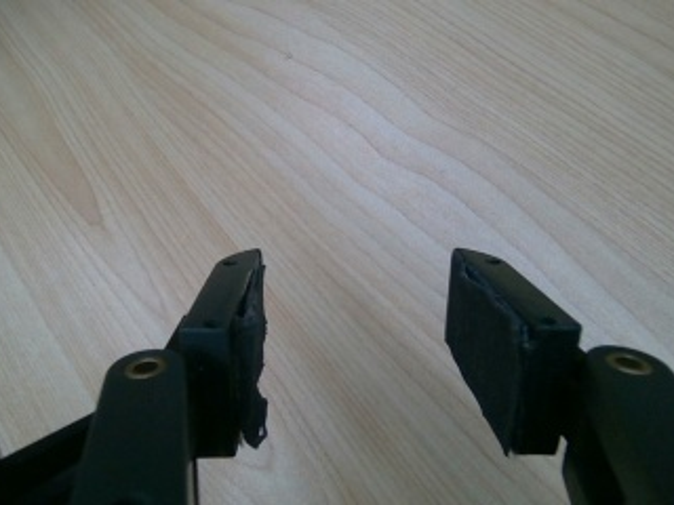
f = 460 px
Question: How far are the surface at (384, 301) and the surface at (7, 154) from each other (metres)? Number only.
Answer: 0.18

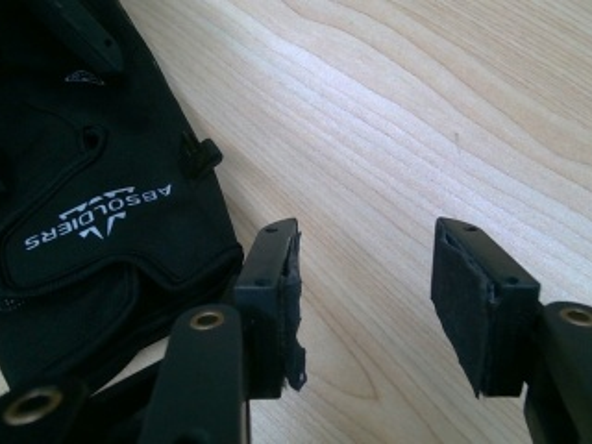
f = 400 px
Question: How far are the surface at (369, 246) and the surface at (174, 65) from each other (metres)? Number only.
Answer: 0.13

